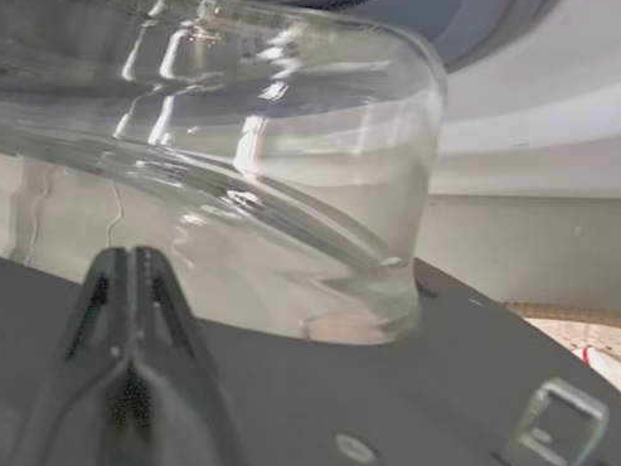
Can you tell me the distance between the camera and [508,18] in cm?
27.9

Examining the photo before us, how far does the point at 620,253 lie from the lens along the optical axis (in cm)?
61.2

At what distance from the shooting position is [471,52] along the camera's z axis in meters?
0.31

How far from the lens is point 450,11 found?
0.941ft

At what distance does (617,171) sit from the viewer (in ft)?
1.44

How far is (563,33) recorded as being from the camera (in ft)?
0.93

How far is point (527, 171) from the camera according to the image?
1.540ft

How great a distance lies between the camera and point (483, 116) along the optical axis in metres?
0.39
